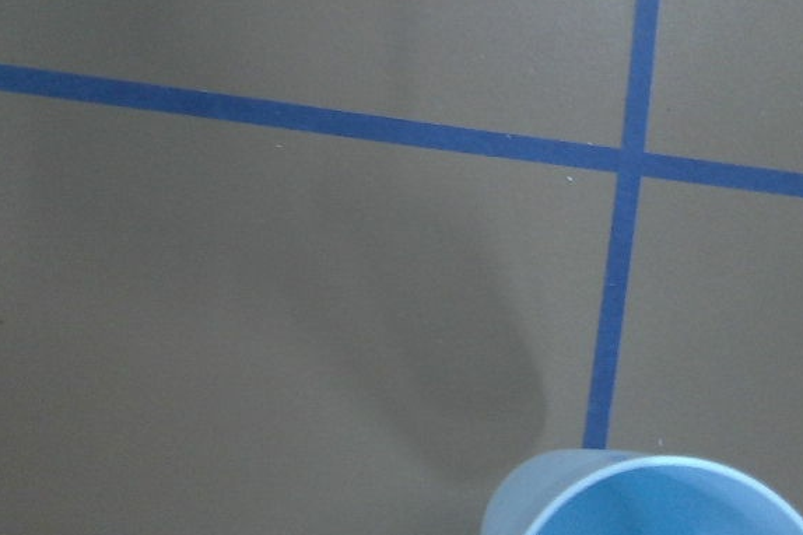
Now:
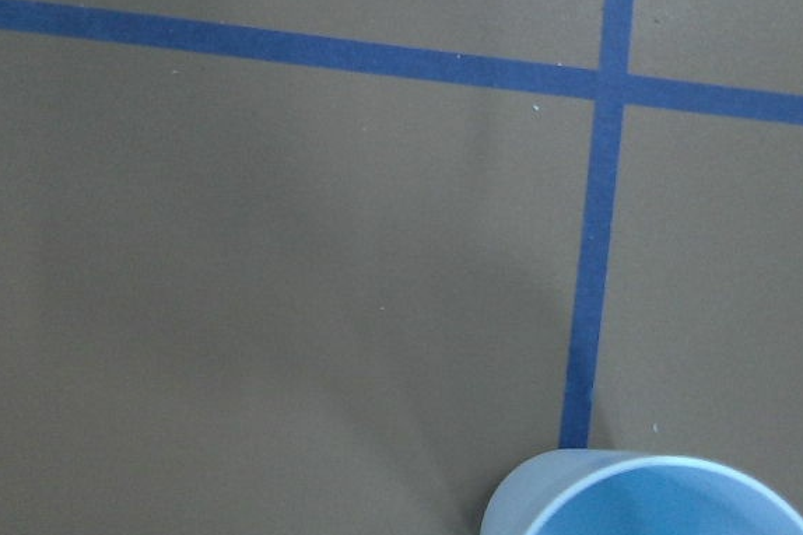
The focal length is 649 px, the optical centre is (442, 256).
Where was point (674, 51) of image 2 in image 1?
[683, 134]
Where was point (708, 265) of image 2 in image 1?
[707, 310]
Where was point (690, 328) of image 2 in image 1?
[691, 361]
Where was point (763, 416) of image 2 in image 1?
[750, 436]
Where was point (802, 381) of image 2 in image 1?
[783, 408]
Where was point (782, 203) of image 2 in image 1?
[770, 260]
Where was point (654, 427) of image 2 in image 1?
[660, 443]
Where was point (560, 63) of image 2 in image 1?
[589, 142]
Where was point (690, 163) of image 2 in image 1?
[694, 226]
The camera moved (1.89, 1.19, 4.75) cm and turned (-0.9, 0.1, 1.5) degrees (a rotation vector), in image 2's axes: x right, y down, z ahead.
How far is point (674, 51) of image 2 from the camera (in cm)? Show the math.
Match in image 1: (683, 134)
Lens distortion: small
With the camera's turn undone = (683, 134) rotated by (0.9, -0.1, -1.5) degrees = (679, 117)
Shift in y = 117 − 51 = 66 px
Pixels from centre = 117 − 256 = -139 px
Depth = (focal length × move down − pixels from centre × move ahead) ÷ shift = (649 × 1.19 − (-139) × 4.75) ÷ 66 = (772.31 − (-660.25)) ÷ 66 = 1432.56 ÷ 66 = 21.7 cm
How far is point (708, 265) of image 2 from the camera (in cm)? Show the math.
Match in image 1: (707, 310)
Lens distortion: small
With the camera's turn undone = (707, 310) rotated by (0.9, -0.1, -1.5) degrees = (707, 293)
Shift in y = 293 − 265 = 28 px
Pixels from centre = 293 − 256 = 37 px
Depth = (focal length × move down − pixels from centre × move ahead) ÷ shift = (649 × 1.19 − 37 × 4.75) ÷ 28 = (772.31 − 175.75) ÷ 28 = 596.56 ÷ 28 = 21.3 cm
